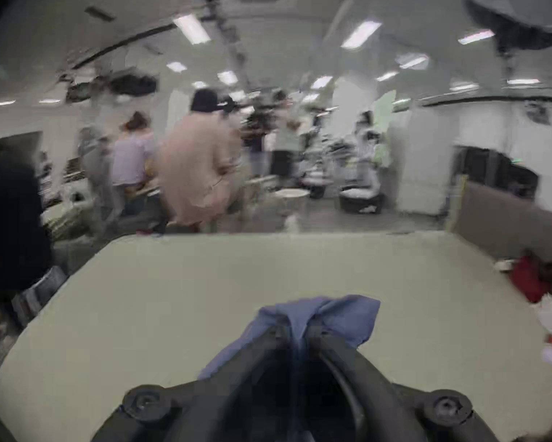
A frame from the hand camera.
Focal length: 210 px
the spot at <437, 203> range from camera:
2.8m
viewer distance to the spot at <379, 296>:
0.5m
the spot at <468, 154> vs the spot at <340, 124> farther:
The spot at <340, 124>
viewer distance to the spot at <336, 162>:
3.8m
true distance the spot at <379, 296> to the spot at <468, 154>:
4.5m
foreground pick, the spot at <302, 196> vs the spot at <159, 186>:
The spot at <159, 186>
3D distance between the spot at <336, 162> and the spot at <340, 124>:
2.1m
